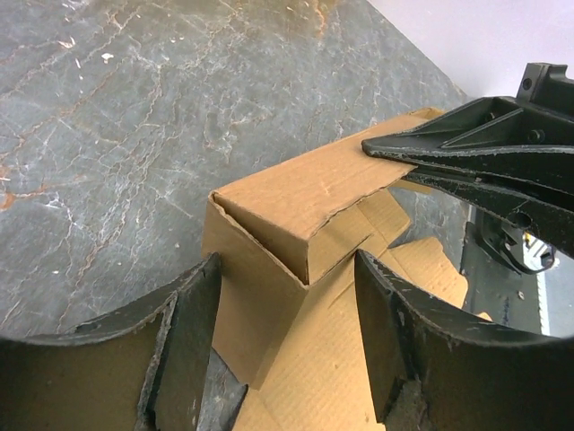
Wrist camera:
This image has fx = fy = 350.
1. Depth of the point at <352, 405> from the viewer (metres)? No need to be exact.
0.21
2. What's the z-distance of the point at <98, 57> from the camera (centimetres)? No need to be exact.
25
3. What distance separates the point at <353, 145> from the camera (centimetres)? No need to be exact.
20
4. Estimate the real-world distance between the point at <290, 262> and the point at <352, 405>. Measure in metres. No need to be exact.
0.14
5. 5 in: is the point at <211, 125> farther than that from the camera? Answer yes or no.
Yes
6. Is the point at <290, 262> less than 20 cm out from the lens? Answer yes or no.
Yes
